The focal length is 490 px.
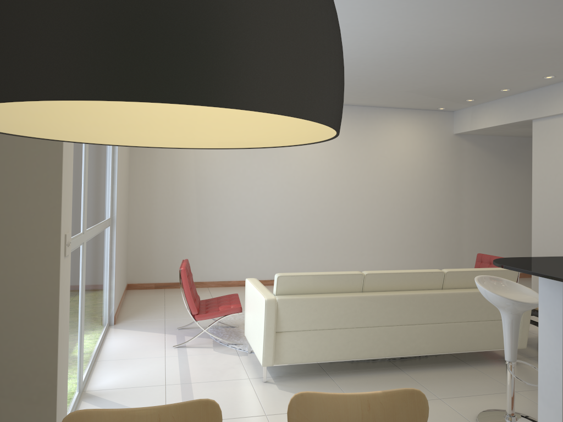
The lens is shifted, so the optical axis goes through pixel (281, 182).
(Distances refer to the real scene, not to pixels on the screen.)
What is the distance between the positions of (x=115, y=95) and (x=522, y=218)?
10.3 metres

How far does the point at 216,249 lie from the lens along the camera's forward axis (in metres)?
8.15

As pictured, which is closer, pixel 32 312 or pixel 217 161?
pixel 32 312

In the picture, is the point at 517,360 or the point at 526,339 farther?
the point at 526,339

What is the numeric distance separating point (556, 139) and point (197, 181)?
5471 millimetres

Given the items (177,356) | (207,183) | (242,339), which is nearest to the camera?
(177,356)

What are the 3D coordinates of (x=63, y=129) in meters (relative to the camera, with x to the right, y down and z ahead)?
(-0.43, -0.11, 0.97)

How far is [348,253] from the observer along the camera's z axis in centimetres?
870

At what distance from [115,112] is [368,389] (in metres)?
3.64

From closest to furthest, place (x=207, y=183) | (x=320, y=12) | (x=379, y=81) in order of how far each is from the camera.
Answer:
(x=320, y=12), (x=379, y=81), (x=207, y=183)

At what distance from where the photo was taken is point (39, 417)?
84.9 inches

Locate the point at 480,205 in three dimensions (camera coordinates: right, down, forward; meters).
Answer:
(3.82, 0.45, 9.35)

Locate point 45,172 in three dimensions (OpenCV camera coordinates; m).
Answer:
(-1.05, -0.04, 2.18)

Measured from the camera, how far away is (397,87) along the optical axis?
7224mm

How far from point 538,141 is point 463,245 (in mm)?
2724

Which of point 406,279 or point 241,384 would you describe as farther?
point 406,279

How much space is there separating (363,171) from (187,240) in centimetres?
333

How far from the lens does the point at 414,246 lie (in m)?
9.01

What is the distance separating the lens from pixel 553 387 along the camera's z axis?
293cm

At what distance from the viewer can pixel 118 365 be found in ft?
14.6

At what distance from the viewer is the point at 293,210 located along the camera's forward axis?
8475 mm

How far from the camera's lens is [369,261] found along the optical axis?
28.8 feet

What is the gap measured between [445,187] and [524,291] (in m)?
5.84
